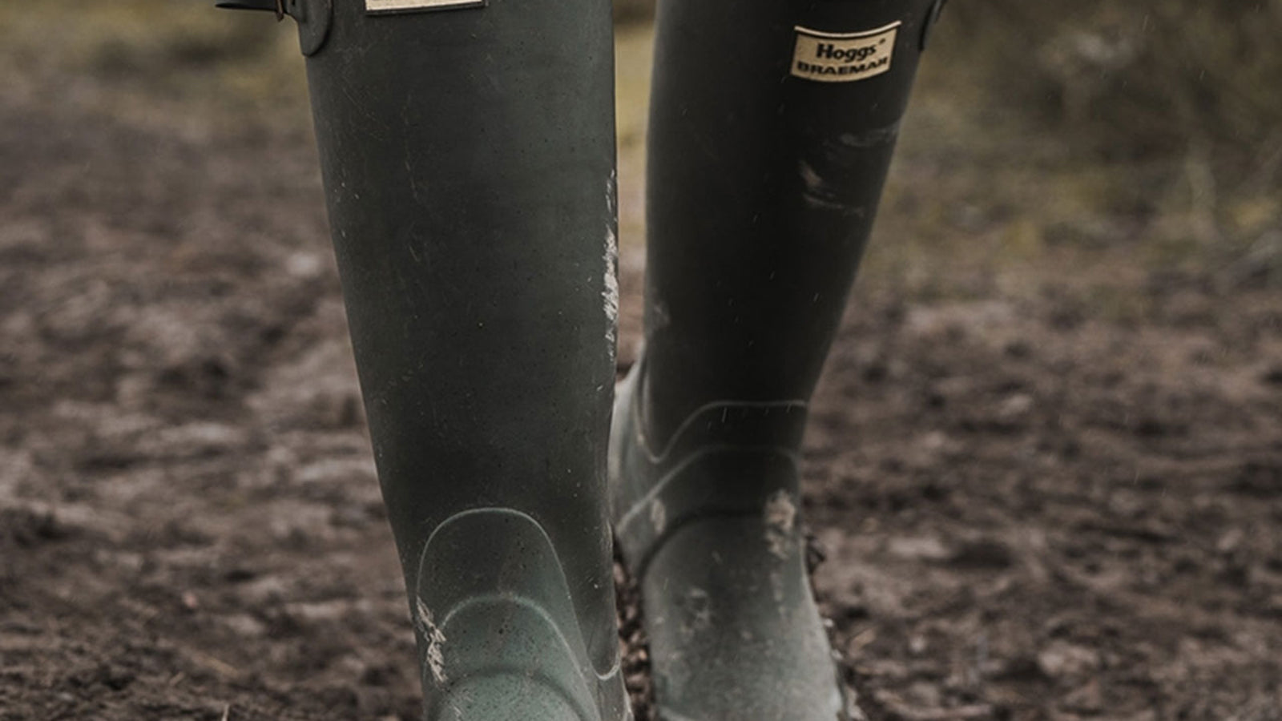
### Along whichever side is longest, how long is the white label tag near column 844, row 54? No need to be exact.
The span of the white label tag near column 844, row 54 along its longest direction is 2 inches.

